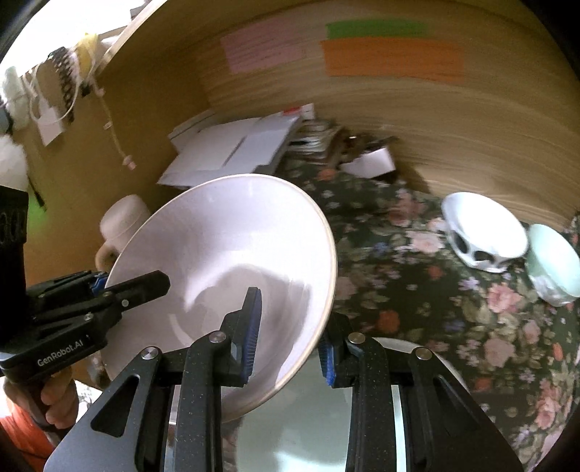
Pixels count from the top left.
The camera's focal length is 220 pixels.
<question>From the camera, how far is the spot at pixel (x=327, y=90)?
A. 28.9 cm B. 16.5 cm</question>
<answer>A</answer>
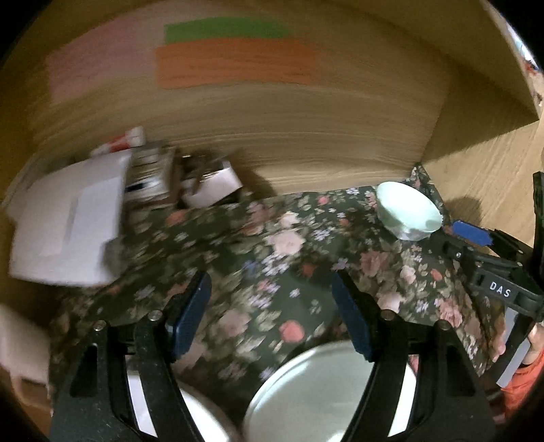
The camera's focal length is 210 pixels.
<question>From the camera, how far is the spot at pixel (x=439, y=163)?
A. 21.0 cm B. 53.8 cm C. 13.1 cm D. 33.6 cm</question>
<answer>D</answer>
